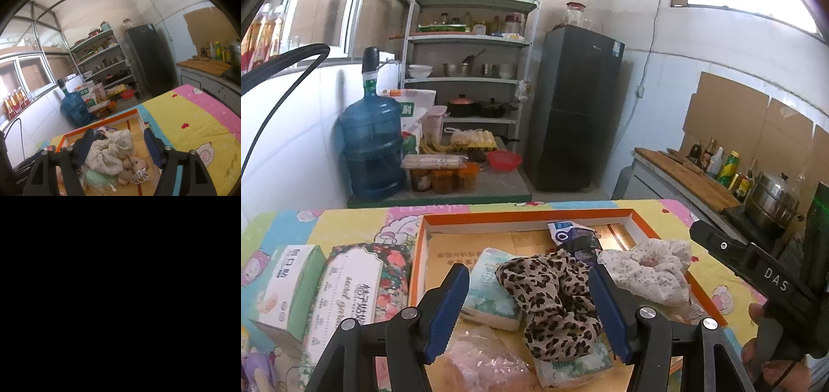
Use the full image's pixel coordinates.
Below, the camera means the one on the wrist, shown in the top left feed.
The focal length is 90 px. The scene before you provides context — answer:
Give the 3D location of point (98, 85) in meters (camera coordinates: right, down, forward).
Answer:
(-0.327, -0.315, 1.393)

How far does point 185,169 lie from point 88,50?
231.0 centimetres

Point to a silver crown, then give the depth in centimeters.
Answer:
(140, 176), 10.4 centimeters

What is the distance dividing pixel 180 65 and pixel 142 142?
3.019ft

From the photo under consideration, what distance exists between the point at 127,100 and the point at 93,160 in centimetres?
95.6

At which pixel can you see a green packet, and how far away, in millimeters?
(98, 179), 112 millimeters

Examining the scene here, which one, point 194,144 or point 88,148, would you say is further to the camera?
point 194,144

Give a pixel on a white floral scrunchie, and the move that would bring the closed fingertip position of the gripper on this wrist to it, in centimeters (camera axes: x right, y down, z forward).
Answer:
(111, 152), offset (-1.3, 3.4, -0.3)

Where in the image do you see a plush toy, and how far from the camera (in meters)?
(131,166), 0.117 meters

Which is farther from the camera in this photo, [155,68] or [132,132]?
[155,68]

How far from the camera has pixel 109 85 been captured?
1.911 meters

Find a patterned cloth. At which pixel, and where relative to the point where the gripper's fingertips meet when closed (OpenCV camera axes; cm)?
(188, 120), offset (16.4, 0.0, 4.5)

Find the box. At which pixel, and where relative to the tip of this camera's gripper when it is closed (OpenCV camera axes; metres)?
(106, 122), offset (-0.040, 0.016, 0.151)

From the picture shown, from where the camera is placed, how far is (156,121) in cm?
22.7

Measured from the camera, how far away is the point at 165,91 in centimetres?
180.6

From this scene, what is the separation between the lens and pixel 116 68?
79.23 inches

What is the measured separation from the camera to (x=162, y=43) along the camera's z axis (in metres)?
1.335

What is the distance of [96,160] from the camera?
4.88 inches

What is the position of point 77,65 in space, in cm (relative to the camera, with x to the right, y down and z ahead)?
(-85.5, -81.3, 160.0)

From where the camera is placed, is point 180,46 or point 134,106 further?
point 180,46

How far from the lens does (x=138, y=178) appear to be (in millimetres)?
102

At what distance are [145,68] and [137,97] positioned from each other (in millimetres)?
698

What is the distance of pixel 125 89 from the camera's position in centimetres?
134.1
